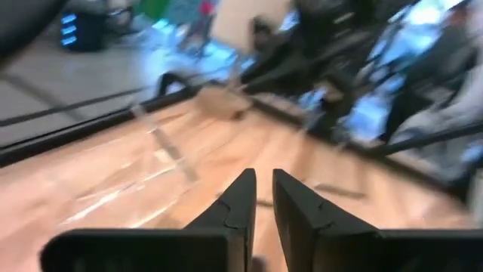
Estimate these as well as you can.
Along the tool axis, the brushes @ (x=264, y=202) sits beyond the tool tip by 24 cm.
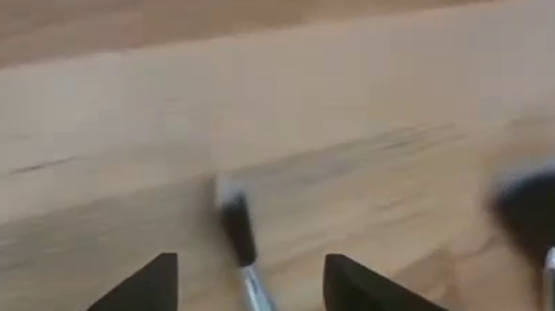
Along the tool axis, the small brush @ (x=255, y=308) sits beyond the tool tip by 3 cm.
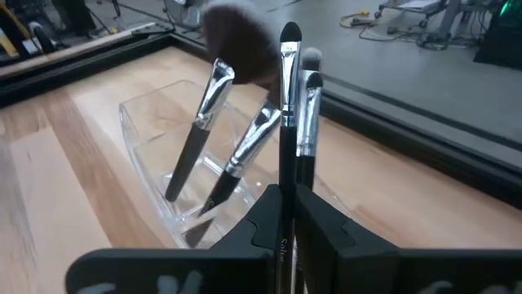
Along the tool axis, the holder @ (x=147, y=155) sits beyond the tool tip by 14 cm.
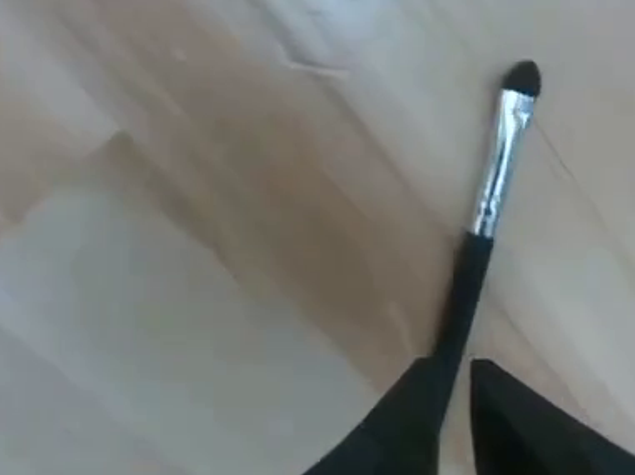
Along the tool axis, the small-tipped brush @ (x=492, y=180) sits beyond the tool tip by 2 cm.
